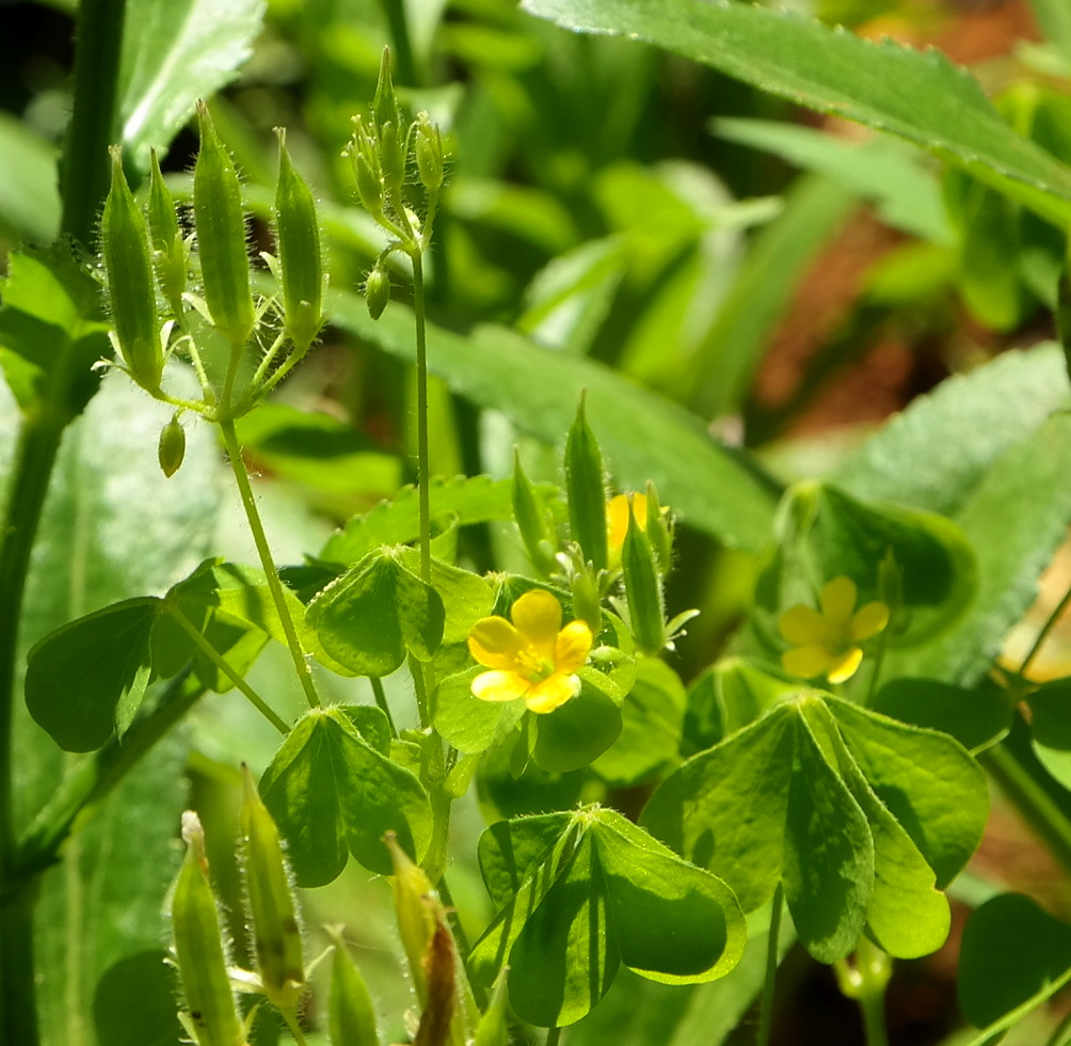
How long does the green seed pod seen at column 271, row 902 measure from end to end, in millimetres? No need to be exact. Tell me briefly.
15 mm.
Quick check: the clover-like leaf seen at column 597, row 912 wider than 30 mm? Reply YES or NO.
NO
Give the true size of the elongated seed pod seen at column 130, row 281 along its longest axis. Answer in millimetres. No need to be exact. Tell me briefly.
It comes to about 15 mm.
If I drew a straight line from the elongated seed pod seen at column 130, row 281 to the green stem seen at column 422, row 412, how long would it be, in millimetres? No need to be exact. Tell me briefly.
That's roughly 21 mm.
